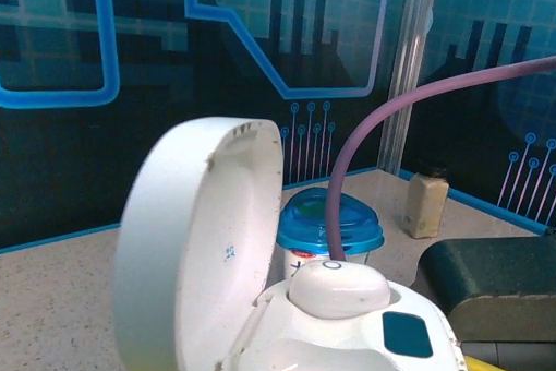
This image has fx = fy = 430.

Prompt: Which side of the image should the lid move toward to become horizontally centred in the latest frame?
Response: right

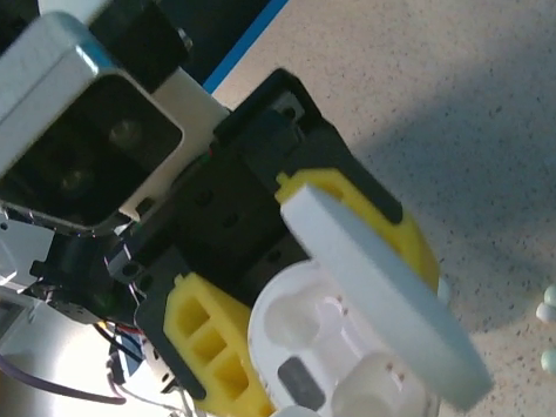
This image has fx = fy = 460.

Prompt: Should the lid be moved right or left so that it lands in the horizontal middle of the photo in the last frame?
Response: left

